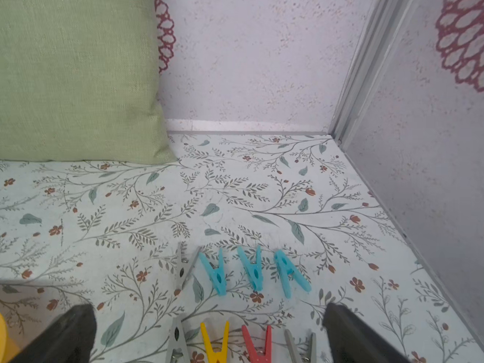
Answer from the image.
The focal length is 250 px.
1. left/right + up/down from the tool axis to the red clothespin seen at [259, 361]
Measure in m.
0.047 right, 0.162 down
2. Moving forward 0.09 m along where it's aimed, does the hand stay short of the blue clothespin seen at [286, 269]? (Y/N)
Y
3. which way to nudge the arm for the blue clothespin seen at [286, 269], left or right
right
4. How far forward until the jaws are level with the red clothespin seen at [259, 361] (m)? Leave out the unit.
0.076
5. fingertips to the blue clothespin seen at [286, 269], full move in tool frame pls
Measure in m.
0.094 right, 0.140 down, 0.164 forward
